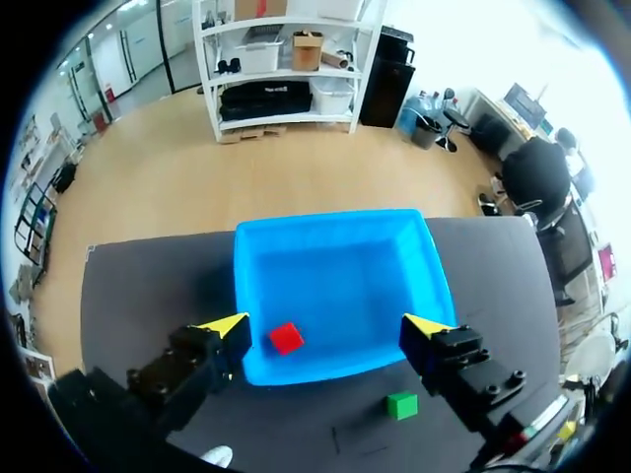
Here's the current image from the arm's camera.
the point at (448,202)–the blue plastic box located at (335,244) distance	1450 mm
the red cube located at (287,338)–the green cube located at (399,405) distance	161 mm
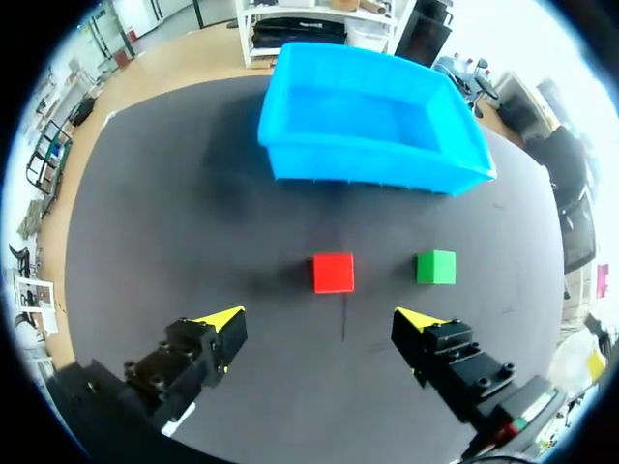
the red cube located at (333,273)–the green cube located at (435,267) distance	94 mm
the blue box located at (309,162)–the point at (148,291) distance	211 mm
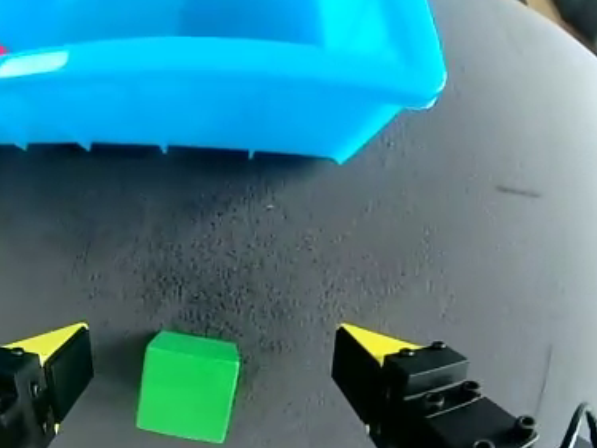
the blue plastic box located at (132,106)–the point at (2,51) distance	111 mm
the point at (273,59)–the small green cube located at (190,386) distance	93 mm
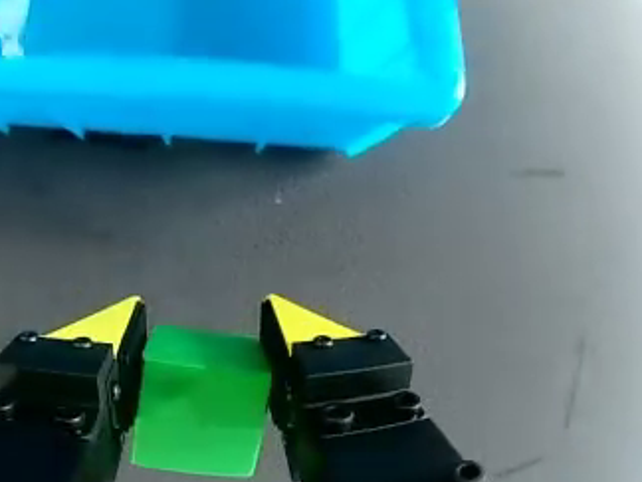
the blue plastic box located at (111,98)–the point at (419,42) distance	82 mm
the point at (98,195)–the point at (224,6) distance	95 mm
